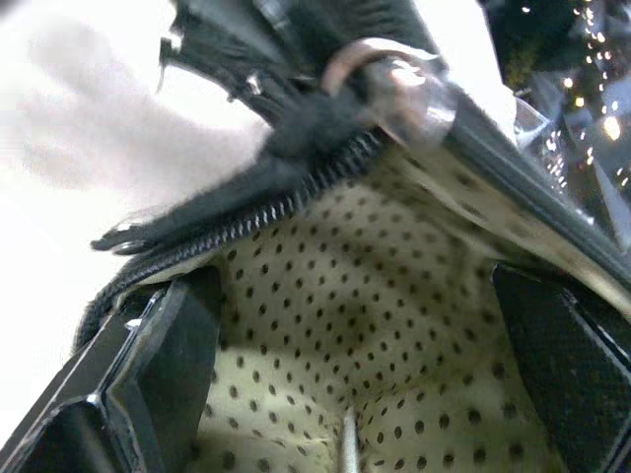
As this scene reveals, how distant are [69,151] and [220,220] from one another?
10.9cm

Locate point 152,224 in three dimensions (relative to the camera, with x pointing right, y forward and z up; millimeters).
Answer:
(-26, 64, 2)

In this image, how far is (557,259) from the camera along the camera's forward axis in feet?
0.203

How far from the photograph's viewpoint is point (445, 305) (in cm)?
10.7

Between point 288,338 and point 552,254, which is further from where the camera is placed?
point 288,338

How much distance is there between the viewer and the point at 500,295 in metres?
0.089

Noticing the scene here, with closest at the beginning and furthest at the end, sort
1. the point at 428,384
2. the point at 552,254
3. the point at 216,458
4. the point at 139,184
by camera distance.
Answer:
the point at 552,254, the point at 216,458, the point at 428,384, the point at 139,184

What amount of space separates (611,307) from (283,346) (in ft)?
0.260

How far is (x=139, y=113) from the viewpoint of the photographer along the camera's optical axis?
0.526 ft

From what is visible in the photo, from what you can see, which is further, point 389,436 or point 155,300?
point 389,436

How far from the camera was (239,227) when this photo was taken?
2.46 inches

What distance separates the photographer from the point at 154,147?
6.36 inches

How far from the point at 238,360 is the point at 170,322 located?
45mm

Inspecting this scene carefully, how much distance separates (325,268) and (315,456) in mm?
52

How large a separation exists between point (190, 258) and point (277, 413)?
6.4 cm

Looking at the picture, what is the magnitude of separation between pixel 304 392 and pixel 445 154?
87mm

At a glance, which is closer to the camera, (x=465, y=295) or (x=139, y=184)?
(x=465, y=295)

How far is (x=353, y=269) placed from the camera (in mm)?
119

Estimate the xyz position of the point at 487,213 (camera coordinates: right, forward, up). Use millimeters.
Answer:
(29, 63, 4)

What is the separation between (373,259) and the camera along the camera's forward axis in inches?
4.63

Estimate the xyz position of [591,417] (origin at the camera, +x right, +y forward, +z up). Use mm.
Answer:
(45, 62, -29)

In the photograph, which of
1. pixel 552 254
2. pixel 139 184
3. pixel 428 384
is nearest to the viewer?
pixel 552 254

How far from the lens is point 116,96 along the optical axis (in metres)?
0.156
